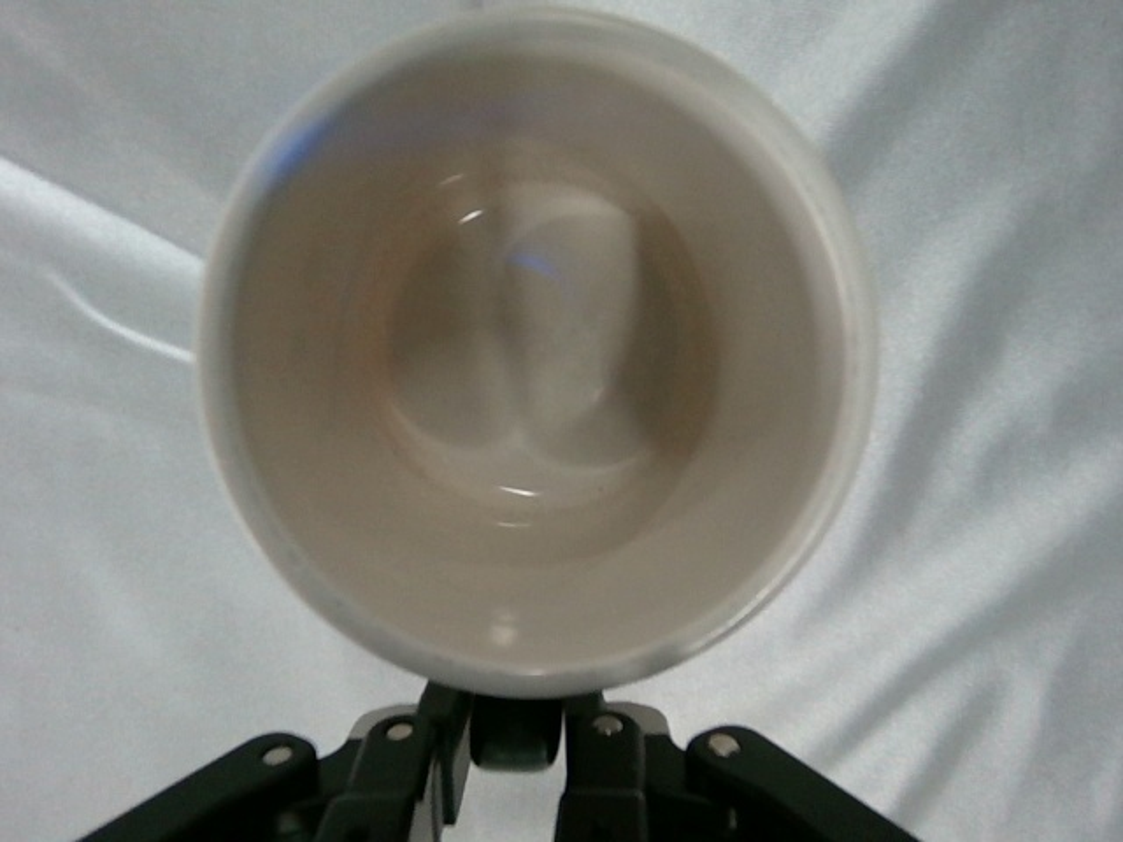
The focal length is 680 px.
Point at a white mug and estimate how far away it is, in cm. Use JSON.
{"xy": [539, 334], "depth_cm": 16.8}
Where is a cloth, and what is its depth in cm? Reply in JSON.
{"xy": [937, 662], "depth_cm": 19.7}
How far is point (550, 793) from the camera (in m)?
0.193
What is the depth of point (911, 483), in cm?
19.0
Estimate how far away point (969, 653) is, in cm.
19.8
